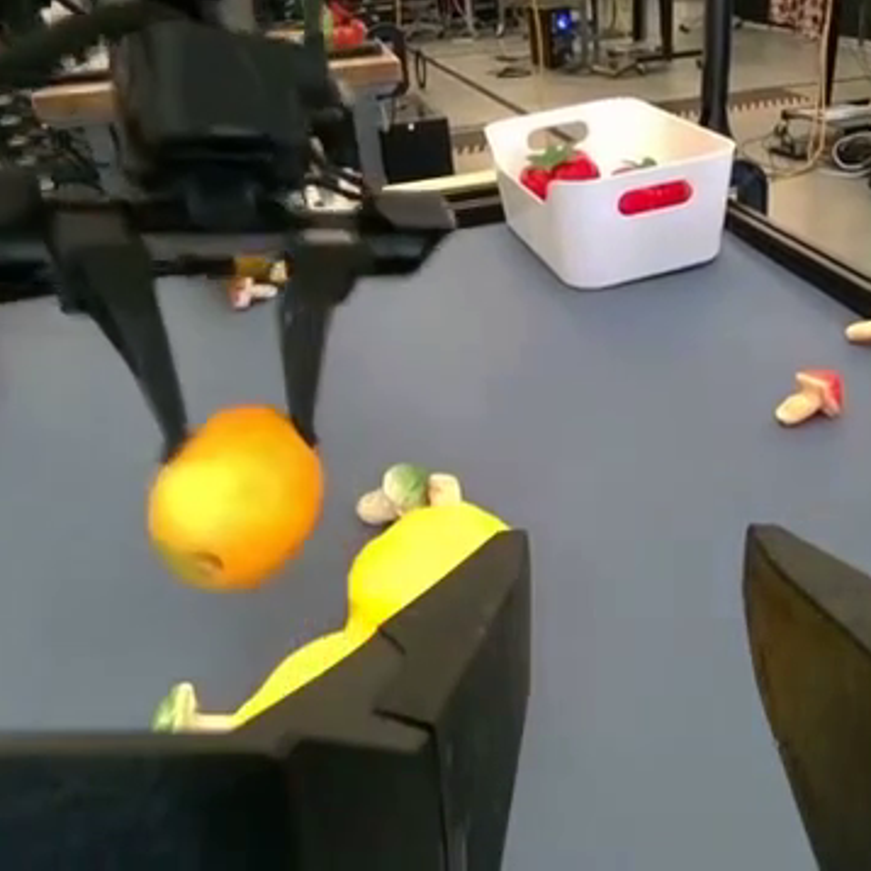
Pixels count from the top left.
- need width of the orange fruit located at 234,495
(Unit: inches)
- 2.4 inches.
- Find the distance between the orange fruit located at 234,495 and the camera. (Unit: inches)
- 10.2 inches.
